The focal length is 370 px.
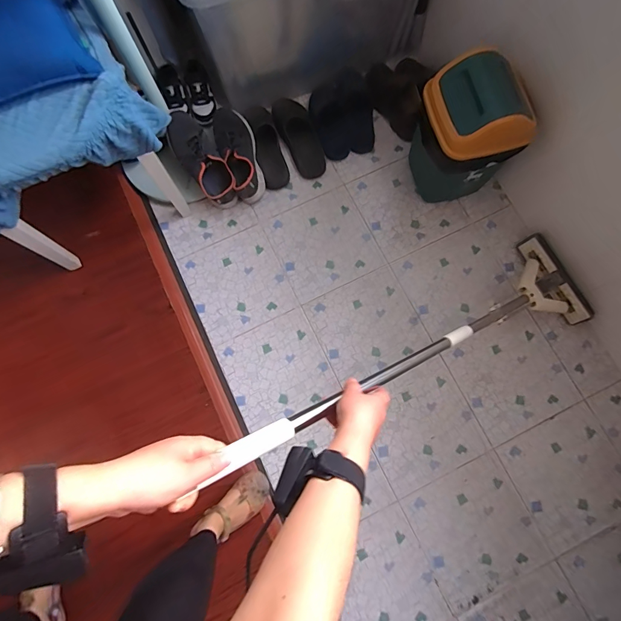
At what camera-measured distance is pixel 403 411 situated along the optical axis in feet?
3.516

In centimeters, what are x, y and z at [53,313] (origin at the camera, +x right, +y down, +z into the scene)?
(-80.4, 0.8, 115.6)

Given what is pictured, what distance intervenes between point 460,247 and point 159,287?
0.974 metres

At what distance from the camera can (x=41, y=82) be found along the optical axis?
0.768m

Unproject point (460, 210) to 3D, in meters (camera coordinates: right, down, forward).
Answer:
(0.496, -0.329, 1.219)

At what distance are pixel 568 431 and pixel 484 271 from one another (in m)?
0.521

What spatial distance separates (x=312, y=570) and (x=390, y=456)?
2.694ft

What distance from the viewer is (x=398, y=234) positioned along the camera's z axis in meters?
1.206

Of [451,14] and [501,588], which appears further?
[451,14]

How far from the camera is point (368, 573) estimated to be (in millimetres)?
977

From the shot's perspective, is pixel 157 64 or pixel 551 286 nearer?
pixel 551 286

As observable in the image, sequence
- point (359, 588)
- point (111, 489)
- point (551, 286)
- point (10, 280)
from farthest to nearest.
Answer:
point (10, 280)
point (551, 286)
point (359, 588)
point (111, 489)

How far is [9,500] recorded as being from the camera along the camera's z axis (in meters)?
0.268

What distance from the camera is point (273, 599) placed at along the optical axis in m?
0.264

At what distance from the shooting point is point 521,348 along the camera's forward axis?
1114 millimetres

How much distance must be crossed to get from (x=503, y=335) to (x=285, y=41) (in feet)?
3.582

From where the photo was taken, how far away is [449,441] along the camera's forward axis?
1051 millimetres

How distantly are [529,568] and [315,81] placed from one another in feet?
5.347

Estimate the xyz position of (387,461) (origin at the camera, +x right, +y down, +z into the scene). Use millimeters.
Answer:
(216, 424, 1037)

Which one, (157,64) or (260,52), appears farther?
(157,64)

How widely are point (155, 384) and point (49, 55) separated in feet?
2.698

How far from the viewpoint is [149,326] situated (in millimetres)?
1137

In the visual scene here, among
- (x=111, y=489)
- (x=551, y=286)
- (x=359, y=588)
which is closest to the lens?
(x=111, y=489)
